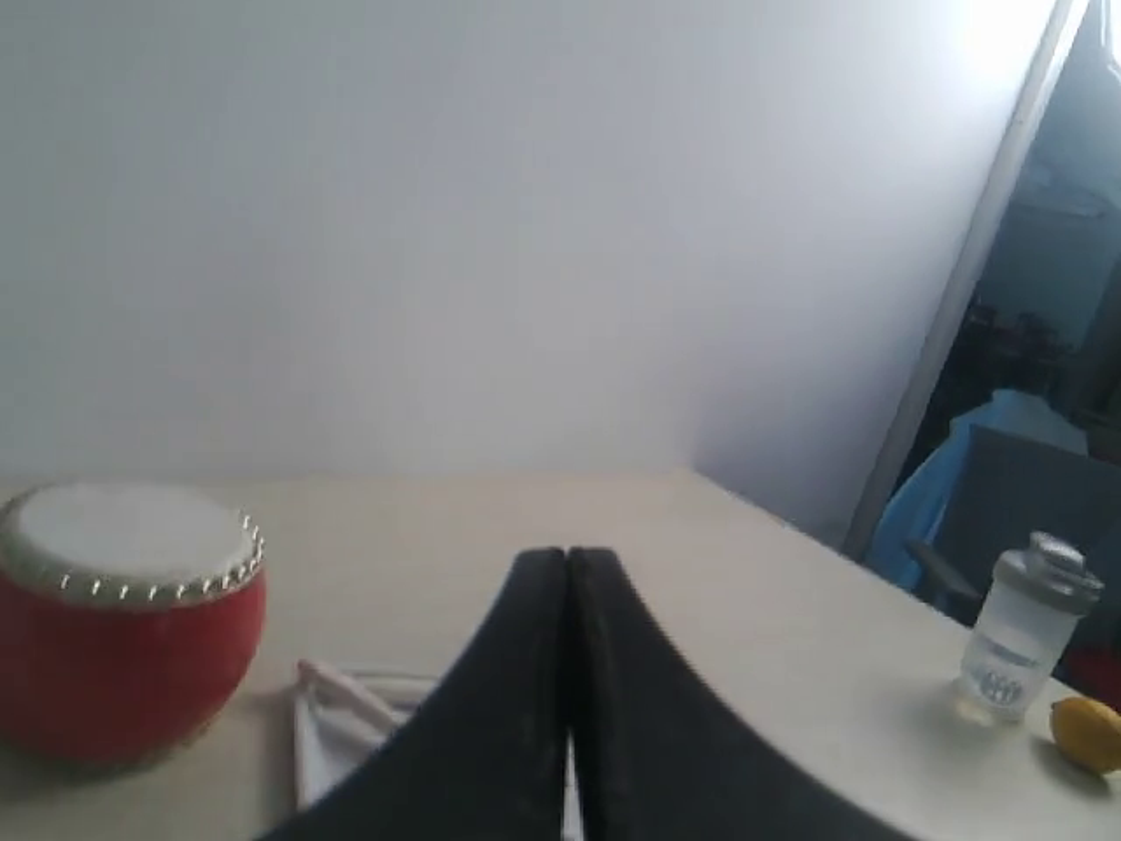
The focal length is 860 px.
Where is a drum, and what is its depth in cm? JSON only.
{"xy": [130, 582], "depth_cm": 38.0}
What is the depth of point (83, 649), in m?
0.375
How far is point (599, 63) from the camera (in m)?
0.825
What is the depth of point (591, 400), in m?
0.999
